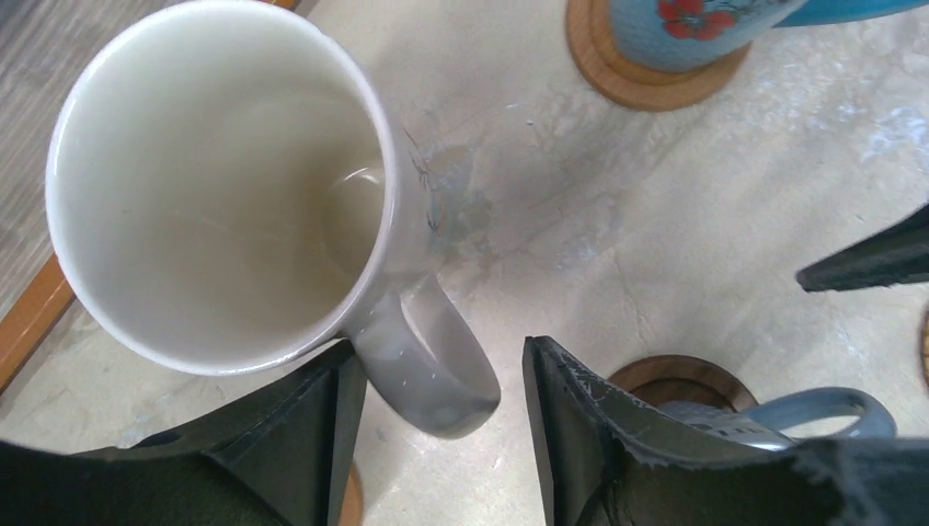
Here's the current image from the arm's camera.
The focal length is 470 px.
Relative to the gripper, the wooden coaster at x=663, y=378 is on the right.
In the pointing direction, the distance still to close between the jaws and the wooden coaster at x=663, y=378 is 3.2 cm.
